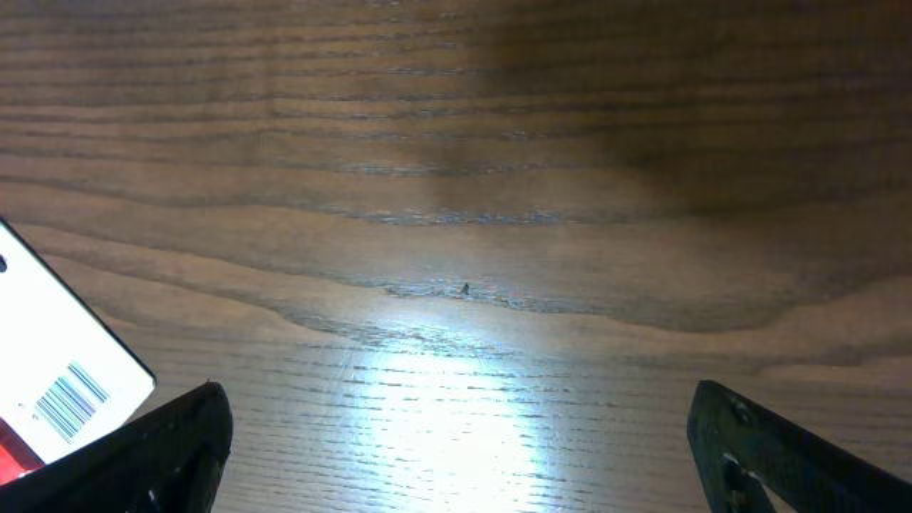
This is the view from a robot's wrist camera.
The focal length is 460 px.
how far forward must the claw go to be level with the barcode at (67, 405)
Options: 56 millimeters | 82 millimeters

82 millimeters

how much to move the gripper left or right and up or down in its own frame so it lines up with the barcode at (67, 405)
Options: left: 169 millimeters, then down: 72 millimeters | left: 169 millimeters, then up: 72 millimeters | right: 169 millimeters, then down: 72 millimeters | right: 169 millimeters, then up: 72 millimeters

left: 169 millimeters, then down: 72 millimeters

